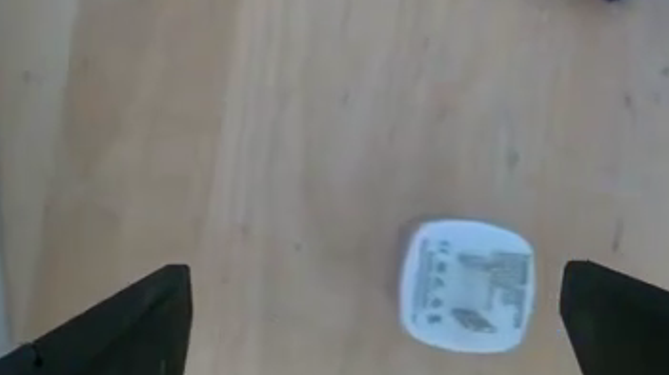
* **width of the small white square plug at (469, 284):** 0.030 meters
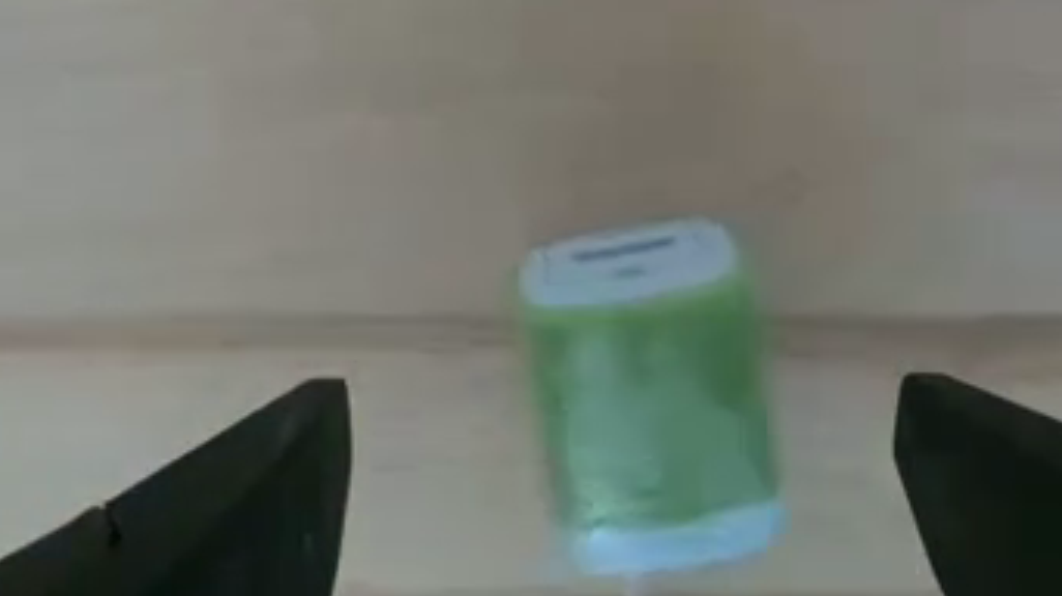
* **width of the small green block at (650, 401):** 0.030 meters
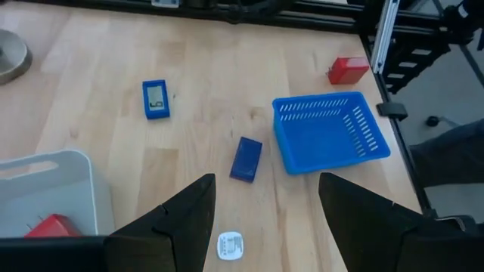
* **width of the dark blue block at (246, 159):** 0.034 meters
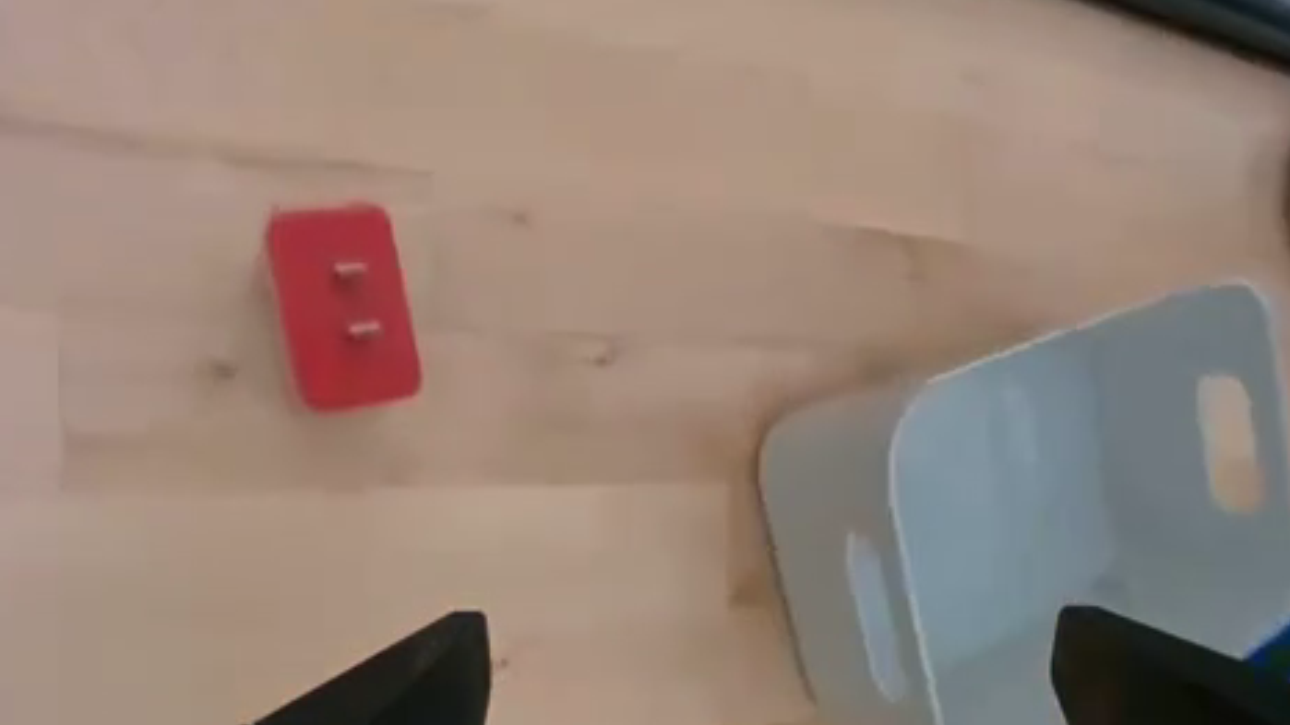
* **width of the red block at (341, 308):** 0.027 meters
